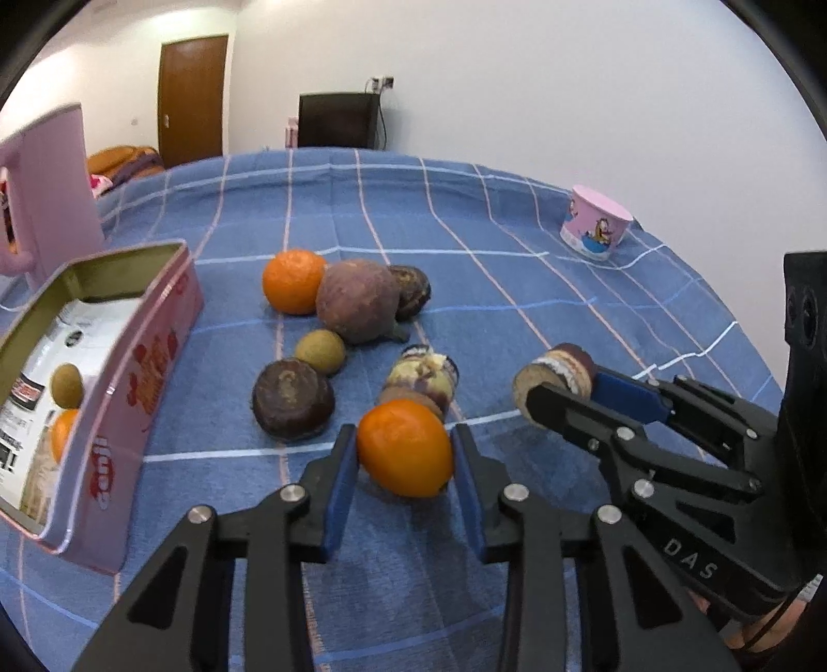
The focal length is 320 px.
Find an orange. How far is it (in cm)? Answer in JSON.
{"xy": [404, 448], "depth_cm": 10.5}
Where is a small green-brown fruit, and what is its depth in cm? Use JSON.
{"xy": [319, 352], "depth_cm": 15.3}
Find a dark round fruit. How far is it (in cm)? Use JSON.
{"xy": [291, 399], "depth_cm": 12.8}
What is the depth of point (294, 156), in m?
0.338
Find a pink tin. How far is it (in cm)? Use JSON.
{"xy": [154, 352], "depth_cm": 13.0}
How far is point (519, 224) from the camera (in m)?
0.408
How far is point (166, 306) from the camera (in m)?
0.141
